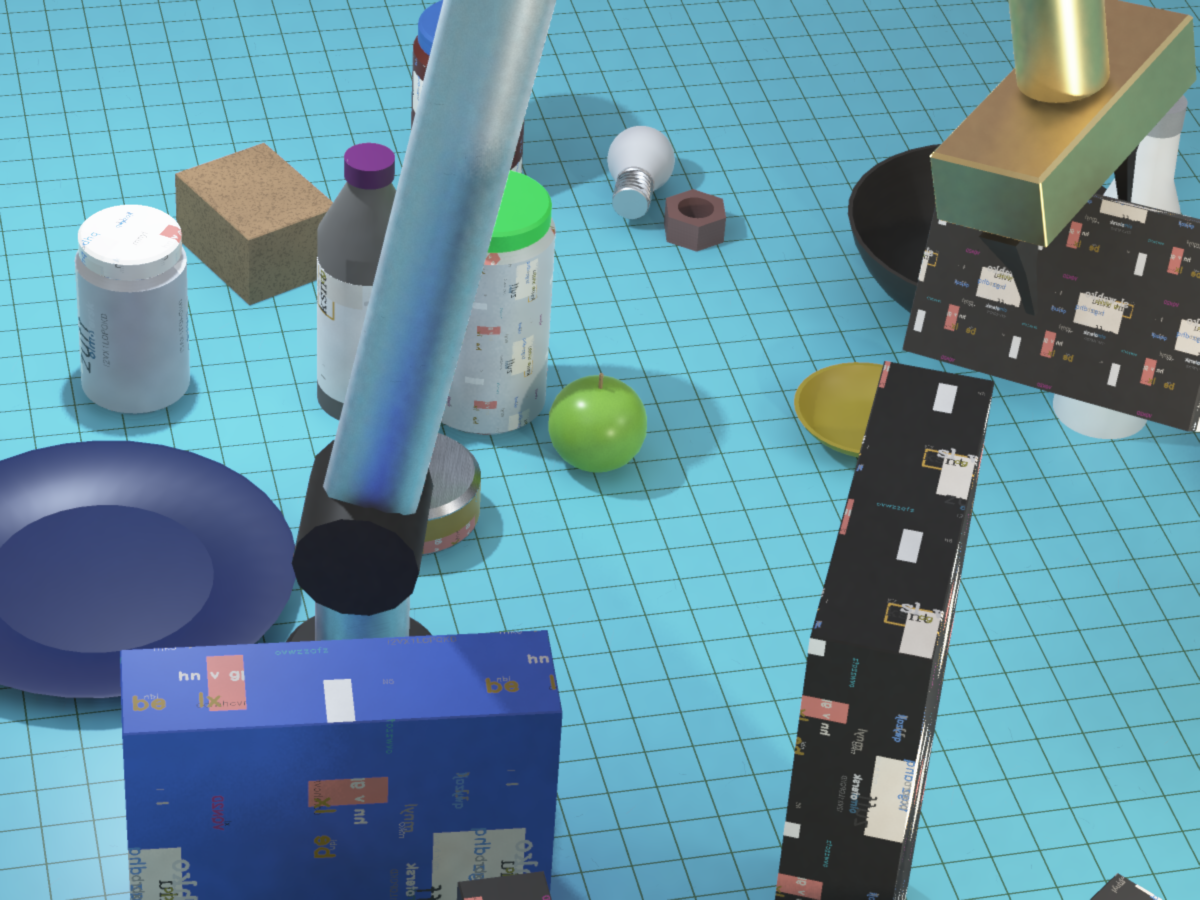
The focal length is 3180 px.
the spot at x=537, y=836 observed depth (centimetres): 158
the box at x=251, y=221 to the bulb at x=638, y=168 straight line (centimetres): 27
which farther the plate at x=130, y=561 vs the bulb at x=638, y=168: bulb
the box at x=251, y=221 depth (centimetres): 203
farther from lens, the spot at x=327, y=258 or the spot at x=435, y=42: spot at x=327, y=258
